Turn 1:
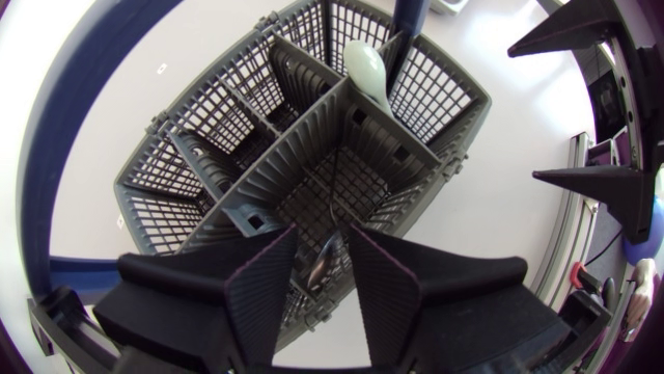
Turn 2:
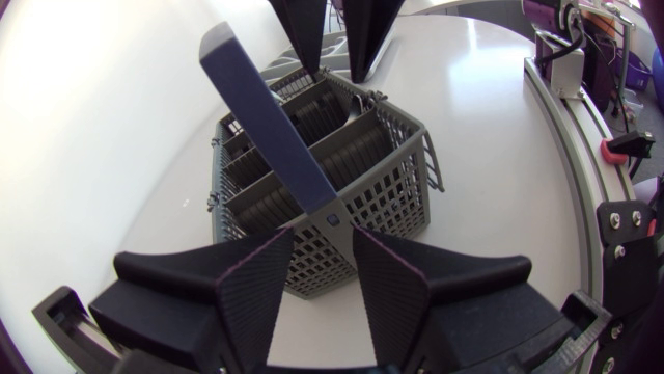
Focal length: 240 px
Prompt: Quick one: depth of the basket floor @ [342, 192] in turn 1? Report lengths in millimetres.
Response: 214

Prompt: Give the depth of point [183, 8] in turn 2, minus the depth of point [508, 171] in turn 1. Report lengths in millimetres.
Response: 379

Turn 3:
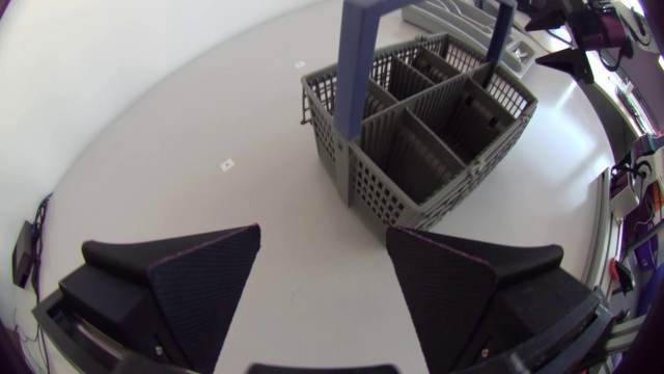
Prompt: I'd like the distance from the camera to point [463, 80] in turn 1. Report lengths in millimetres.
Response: 129

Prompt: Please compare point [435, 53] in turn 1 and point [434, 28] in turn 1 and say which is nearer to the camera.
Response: point [435, 53] in turn 1

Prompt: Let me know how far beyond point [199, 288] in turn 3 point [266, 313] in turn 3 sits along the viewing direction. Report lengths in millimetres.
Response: 145

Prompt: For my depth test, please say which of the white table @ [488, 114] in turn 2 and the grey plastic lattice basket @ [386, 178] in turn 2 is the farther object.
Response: white table

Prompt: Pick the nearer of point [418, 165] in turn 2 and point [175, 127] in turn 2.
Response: point [418, 165] in turn 2

